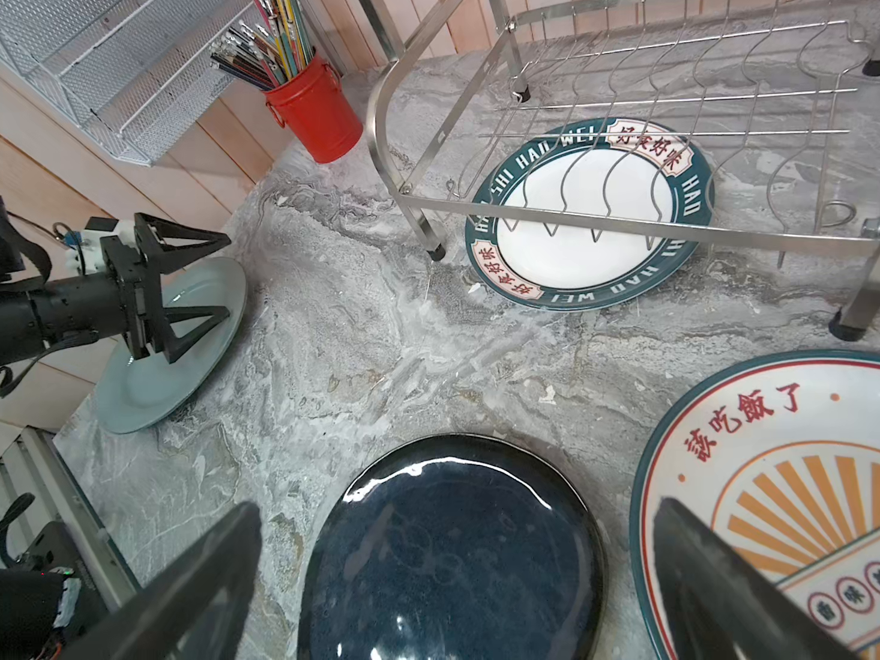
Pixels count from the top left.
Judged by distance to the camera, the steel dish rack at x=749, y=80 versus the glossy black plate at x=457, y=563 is farther.
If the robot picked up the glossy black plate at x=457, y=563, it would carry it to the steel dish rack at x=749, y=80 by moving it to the right in the frame.
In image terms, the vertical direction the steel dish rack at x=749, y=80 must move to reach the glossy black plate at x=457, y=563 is down.
